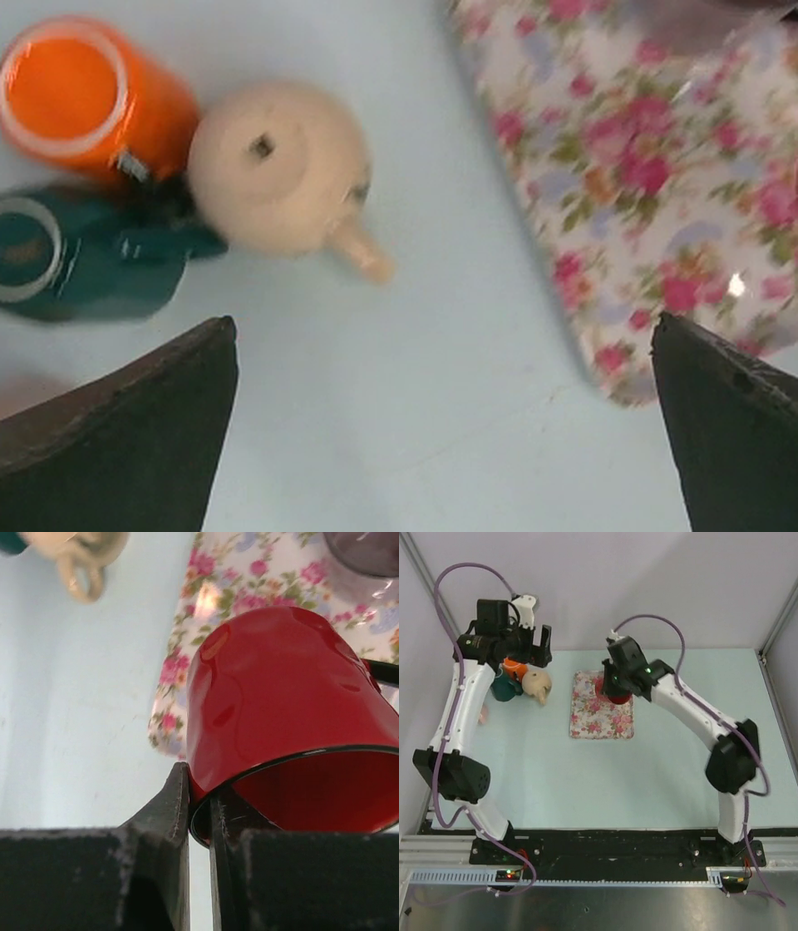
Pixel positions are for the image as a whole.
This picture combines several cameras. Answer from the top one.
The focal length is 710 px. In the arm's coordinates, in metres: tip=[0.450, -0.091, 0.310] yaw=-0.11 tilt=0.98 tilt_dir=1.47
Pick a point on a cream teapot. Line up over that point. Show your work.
Cream teapot: at (283, 165)
Where the gripper would land: (464, 324)
Gap right in the picture ~ -0.092 m
Gap up in the picture ~ 0.083 m
Picture right, in the arm's axes = (cos(yaw), sin(yaw)) = (cos(-0.11), sin(-0.11)) = (0.994, -0.110)
Picture up, in the arm's axes = (-sin(yaw), cos(yaw)) = (0.110, 0.994)
Move = gap right * picture right + gap up * picture up = -0.092 * (0.994, -0.110) + 0.083 * (0.110, 0.994) = (-0.082, 0.093) m
Goal = tip + move = (0.450, -0.091) + (-0.082, 0.093) = (0.368, 0.002) m
Distance to move = sqrt((-0.082)**2 + 0.093**2) = 0.124 m
Already lined up (within 0.02 m)? 0.124 >= 0.02, so no
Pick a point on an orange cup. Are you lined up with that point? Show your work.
Orange cup: at (69, 90)
Where the gripper would land: (464, 324)
Gap right in the picture ~ -0.207 m
Gap up in the picture ~ 0.125 m
Picture right, in the arm's axes = (cos(yaw), sin(yaw)) = (cos(-0.11), sin(-0.11)) = (0.994, -0.110)
Picture up, in the arm's axes = (-sin(yaw), cos(yaw)) = (0.110, 0.994)
Move = gap right * picture right + gap up * picture up = -0.207 * (0.994, -0.110) + 0.125 * (0.110, 0.994) = (-0.192, 0.147) m
Goal = tip + move = (0.450, -0.091) + (-0.192, 0.147) = (0.258, 0.056) m
Distance to move = sqrt((-0.192)**2 + 0.147**2) = 0.242 m
Lined up (within 0.02 m)? 0.242 >= 0.02, so no
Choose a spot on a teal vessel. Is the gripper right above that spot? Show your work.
Teal vessel: at (51, 249)
Where the gripper would land: (464, 324)
Gap right in the picture ~ -0.196 m
Gap up in the picture ~ 0.038 m
Picture right, in the arm's axes = (cos(yaw), sin(yaw)) = (cos(-0.11), sin(-0.11)) = (0.994, -0.110)
Picture up, in the arm's axes = (-sin(yaw), cos(yaw)) = (0.110, 0.994)
Move = gap right * picture right + gap up * picture up = -0.196 * (0.994, -0.110) + 0.038 * (0.110, 0.994) = (-0.191, 0.059) m
Goal = tip + move = (0.450, -0.091) + (-0.191, 0.059) = (0.259, -0.032) m
Distance to move = sqrt((-0.191)**2 + 0.059**2) = 0.200 m
Lined up (within 0.02 m)? 0.200 >= 0.02, so no
